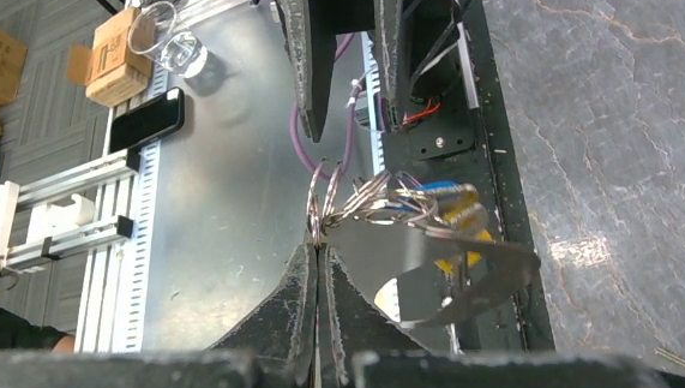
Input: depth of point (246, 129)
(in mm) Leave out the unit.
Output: 717
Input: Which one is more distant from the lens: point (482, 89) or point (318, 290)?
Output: point (482, 89)
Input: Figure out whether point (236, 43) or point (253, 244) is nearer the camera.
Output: point (253, 244)
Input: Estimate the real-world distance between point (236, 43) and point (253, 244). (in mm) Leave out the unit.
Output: 332
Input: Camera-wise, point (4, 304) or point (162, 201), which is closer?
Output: point (162, 201)
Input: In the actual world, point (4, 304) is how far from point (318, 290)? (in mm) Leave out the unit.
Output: 2420
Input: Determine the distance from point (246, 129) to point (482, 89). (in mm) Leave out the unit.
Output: 318
